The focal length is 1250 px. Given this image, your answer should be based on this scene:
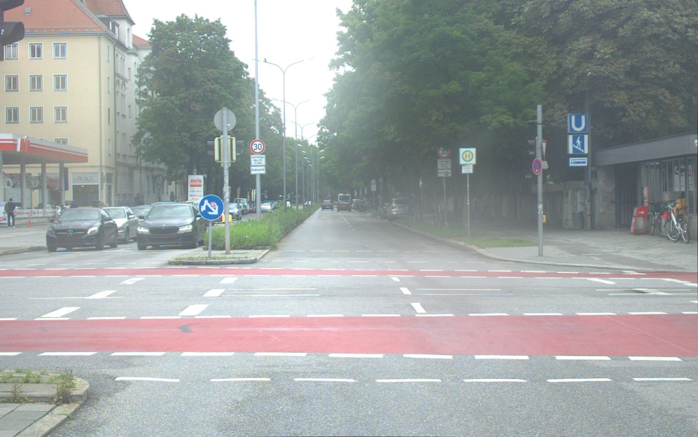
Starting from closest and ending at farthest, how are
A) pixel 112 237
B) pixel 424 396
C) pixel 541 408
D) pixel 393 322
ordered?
pixel 541 408, pixel 424 396, pixel 393 322, pixel 112 237

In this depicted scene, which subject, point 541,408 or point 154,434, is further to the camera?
point 541,408

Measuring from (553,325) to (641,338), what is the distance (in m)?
1.52

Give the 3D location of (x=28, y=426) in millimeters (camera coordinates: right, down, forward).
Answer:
(-2036, 1350, 7971)

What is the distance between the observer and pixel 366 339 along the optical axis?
43.8 feet

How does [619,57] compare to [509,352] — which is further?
[619,57]

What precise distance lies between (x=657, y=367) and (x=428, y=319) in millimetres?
4646

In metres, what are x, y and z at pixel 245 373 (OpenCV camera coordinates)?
(-0.87, 1.36, 10.75)

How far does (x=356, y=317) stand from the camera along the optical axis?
15.6m

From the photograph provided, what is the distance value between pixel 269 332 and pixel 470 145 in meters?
35.6

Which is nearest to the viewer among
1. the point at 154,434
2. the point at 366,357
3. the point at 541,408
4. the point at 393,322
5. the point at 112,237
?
the point at 154,434

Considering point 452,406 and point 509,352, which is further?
point 509,352

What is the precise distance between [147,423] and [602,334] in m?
6.71

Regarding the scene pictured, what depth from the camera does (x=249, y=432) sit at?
26.6 feet

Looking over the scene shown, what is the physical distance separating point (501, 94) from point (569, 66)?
3.56 m

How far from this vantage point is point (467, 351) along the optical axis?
12.3 m

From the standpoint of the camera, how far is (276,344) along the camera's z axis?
1291 centimetres

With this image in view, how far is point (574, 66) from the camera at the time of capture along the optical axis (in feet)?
156

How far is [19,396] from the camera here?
8.80 metres

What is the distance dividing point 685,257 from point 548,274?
265 inches

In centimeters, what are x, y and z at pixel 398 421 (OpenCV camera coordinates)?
(35, 141, 854)

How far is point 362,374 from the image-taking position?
429 inches

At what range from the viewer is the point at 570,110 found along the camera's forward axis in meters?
47.5
